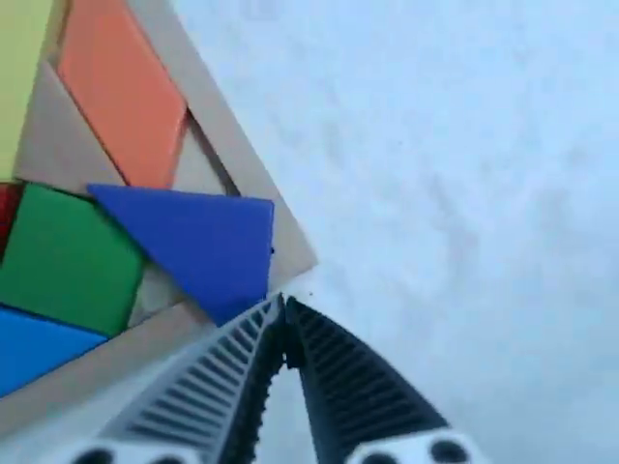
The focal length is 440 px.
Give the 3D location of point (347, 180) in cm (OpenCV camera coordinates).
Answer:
(1.2, -1.7, 13.7)

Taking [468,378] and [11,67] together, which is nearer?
[11,67]

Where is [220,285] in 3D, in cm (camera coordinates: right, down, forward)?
(-2.5, 1.4, 12.1)

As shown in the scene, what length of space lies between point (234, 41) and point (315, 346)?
3.58 inches

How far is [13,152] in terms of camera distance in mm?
118

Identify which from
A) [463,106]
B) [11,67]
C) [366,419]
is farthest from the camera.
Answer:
[463,106]

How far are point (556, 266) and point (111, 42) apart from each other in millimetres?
151

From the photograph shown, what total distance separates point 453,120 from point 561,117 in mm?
36

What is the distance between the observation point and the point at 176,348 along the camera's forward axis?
0.425 feet

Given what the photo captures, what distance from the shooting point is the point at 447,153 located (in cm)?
13.8

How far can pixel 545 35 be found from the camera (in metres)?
0.137

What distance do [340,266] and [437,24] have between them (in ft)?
0.262

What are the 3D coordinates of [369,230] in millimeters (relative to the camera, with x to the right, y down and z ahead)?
(19, -1, 139)

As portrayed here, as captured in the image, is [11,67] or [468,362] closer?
[11,67]

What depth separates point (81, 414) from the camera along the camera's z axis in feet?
0.449

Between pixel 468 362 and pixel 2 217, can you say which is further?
pixel 468 362

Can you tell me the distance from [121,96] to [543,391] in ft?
0.532

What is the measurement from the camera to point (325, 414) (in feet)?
0.283

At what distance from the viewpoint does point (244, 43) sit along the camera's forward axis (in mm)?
130

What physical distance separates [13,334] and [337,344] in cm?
9.3

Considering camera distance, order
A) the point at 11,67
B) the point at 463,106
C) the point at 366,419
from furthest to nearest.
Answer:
the point at 463,106, the point at 11,67, the point at 366,419

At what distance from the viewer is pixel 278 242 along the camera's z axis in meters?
0.128

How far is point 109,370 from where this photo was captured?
0.129 meters
